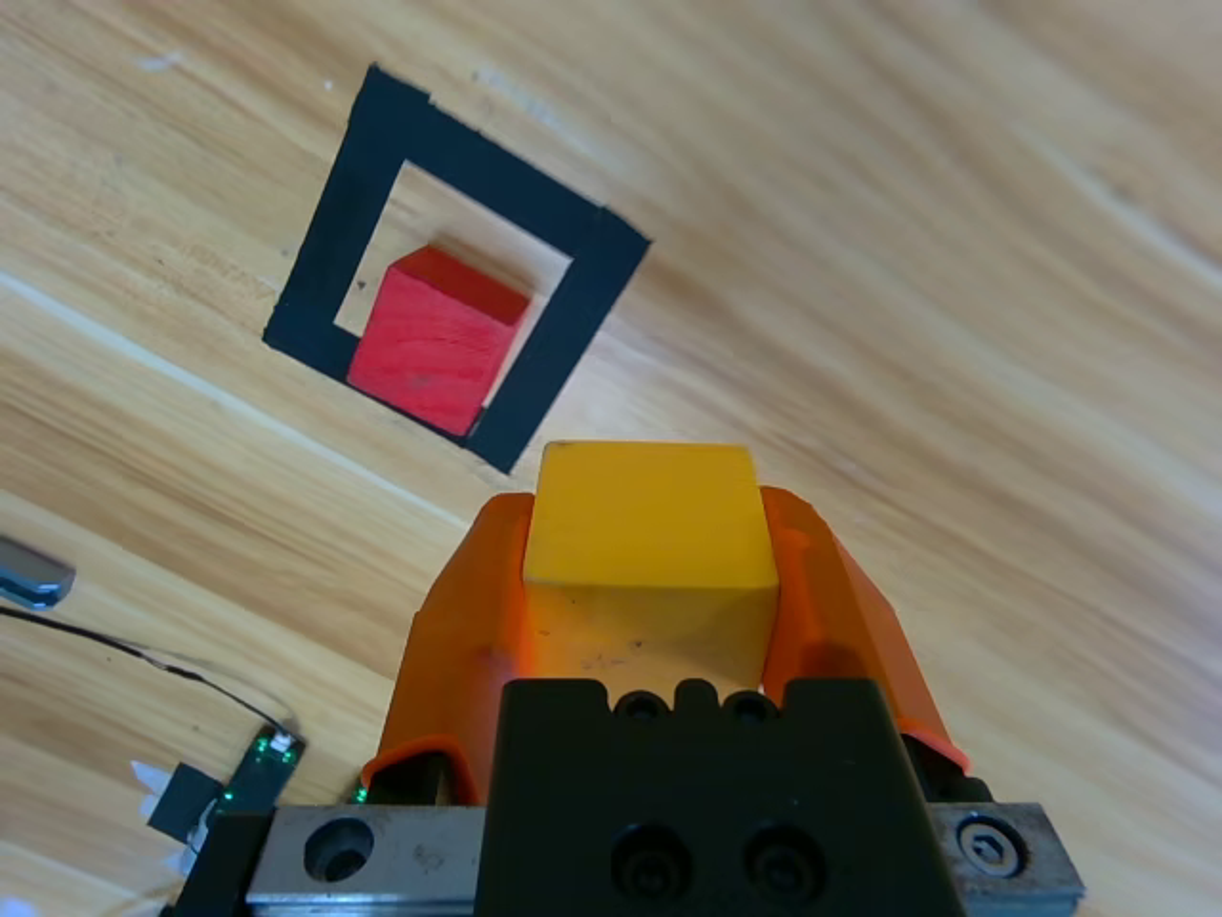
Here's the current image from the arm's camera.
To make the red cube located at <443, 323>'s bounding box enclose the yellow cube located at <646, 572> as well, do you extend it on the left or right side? Right
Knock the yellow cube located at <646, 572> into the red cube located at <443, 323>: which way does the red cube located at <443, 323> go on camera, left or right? Left
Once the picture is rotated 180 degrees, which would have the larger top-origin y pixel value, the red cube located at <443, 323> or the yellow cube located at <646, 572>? The red cube
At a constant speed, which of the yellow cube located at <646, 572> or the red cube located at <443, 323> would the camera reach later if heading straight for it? The red cube
